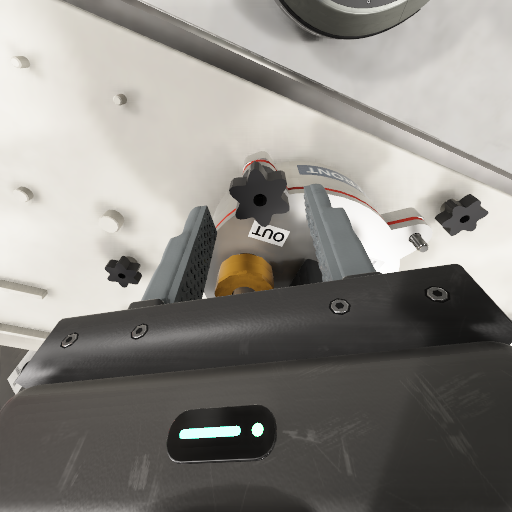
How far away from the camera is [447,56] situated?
86.5 centimetres

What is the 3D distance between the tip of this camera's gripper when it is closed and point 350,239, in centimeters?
6.7

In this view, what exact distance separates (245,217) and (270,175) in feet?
0.100

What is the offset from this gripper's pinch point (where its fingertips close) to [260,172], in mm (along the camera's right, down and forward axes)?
(2, -22, -2)

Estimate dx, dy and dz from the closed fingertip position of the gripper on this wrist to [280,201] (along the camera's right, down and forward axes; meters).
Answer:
(0.014, -0.008, 0.010)

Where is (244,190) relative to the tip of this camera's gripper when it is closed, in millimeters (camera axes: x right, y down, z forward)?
(-8, -13, 6)

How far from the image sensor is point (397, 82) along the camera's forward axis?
0.913 meters

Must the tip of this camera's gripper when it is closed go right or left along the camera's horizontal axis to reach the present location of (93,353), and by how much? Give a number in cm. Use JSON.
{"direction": "left", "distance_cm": 4.1}

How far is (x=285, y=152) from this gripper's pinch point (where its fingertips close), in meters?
0.109

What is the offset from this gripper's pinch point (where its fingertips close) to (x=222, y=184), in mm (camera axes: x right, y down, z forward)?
(-34, -44, 102)

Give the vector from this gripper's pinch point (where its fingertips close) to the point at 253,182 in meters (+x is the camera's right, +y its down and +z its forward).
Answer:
(-0.002, -0.017, 0.002)

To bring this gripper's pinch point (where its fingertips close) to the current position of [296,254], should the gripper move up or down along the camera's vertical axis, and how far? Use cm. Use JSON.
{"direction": "down", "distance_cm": 2.5}

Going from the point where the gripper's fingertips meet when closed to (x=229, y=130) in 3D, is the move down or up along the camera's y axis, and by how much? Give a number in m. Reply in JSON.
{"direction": "up", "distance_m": 0.082}

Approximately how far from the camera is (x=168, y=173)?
0.246m

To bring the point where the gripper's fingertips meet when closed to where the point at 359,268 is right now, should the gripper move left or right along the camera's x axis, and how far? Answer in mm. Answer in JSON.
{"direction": "right", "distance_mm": 33}

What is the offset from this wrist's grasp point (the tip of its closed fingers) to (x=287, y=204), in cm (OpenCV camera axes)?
(1.9, -0.6, 1.1)

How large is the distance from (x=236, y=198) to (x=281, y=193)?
0.091 feet

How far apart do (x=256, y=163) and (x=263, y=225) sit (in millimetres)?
39

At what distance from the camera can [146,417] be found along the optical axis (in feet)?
0.159

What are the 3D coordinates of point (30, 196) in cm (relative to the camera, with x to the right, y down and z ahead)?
(-22.6, -6.0, 25.9)
